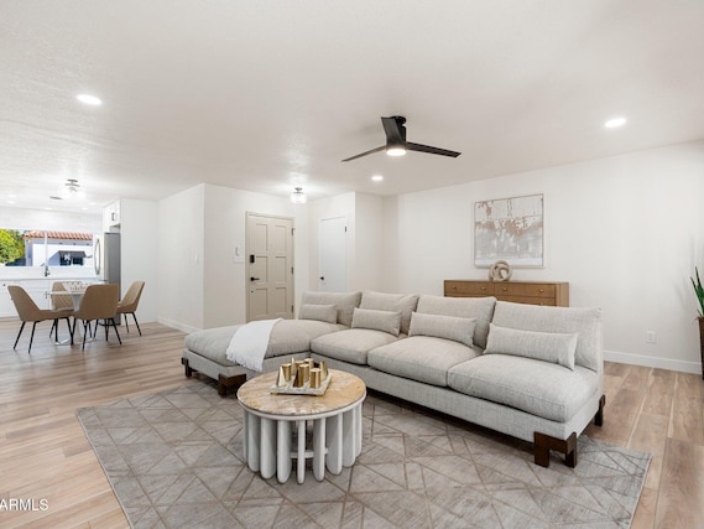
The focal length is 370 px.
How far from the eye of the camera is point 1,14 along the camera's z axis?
73.3 inches

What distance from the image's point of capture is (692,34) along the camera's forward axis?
2.02 metres

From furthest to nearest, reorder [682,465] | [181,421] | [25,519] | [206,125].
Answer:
1. [206,125]
2. [181,421]
3. [682,465]
4. [25,519]

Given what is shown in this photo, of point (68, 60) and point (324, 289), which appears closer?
point (68, 60)

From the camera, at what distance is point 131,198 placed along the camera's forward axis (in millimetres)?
6912

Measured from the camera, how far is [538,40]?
207 centimetres

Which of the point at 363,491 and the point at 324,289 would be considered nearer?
the point at 363,491

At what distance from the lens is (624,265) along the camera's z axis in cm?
425

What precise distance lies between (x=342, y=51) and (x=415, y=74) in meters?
0.54

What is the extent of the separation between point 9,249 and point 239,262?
628 centimetres

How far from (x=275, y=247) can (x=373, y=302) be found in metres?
3.26

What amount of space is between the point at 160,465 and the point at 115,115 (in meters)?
2.74

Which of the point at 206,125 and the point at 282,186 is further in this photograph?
the point at 282,186

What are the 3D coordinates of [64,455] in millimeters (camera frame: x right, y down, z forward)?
(-1727, 1148, 2250)

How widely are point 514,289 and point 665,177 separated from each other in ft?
6.43

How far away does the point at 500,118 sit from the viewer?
319 cm

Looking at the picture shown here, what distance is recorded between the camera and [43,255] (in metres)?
8.84

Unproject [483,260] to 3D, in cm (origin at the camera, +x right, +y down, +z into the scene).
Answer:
(192, -5, 541)

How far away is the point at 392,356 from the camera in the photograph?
2.93 meters

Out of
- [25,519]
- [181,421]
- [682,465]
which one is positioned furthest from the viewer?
[181,421]

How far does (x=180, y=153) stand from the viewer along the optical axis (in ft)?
13.8

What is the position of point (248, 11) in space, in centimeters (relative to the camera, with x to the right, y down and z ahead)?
(-52, -126, 185)

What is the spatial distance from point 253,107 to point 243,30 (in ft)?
3.28
